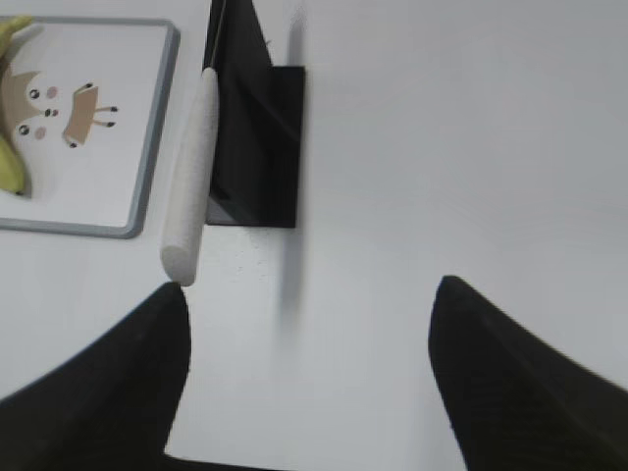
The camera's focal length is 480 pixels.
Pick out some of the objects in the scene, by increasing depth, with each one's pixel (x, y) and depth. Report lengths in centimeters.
- white cylindrical roller: [184, 221], 26.1 cm
- black metal bookend: [256, 173], 39.0 cm
- yellow banana: [12, 168], 42.1 cm
- white tray: [83, 105], 45.7 cm

